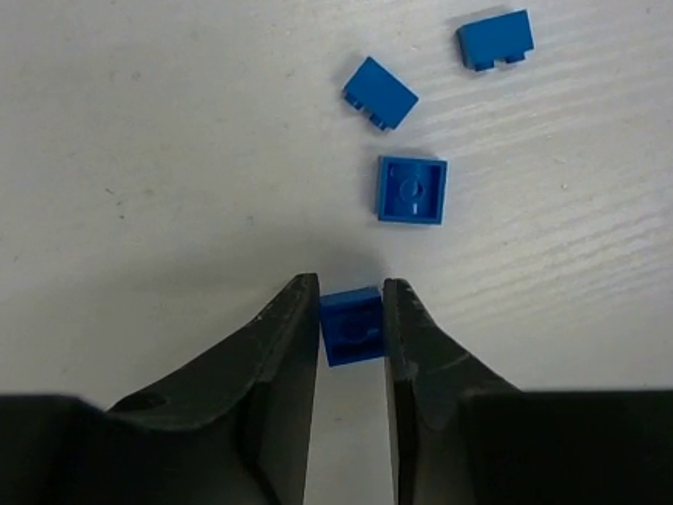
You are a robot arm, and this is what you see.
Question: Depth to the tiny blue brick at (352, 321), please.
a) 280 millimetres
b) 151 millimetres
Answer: b

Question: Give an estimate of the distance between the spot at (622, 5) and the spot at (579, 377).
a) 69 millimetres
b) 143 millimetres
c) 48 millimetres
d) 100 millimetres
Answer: d

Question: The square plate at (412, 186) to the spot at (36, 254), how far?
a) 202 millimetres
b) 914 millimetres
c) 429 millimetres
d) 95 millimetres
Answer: d

